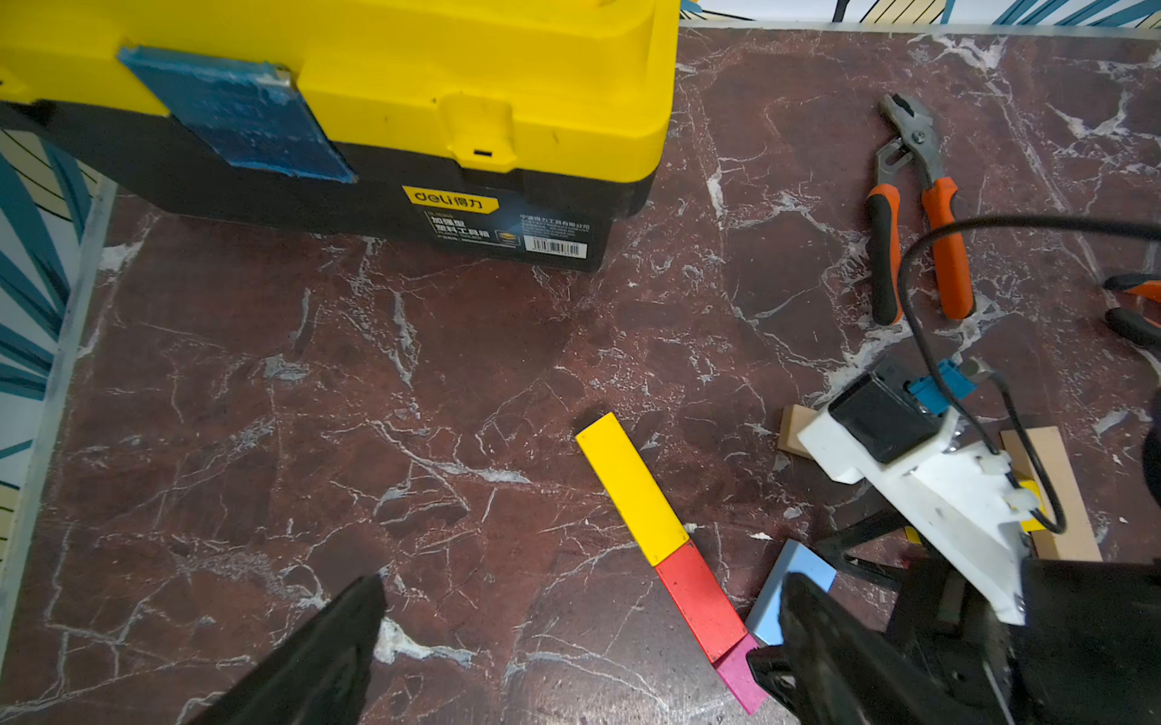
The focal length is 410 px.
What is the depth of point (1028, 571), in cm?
15.8
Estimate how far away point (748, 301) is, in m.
0.313
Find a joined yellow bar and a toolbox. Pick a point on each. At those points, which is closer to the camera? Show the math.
Joined yellow bar: pixel (614, 459), depth ~ 26.7 cm
Toolbox: pixel (469, 124), depth ~ 16.8 cm
Comparison: 16.8 < 26.7
Closer to the camera: toolbox
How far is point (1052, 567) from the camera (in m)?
0.156
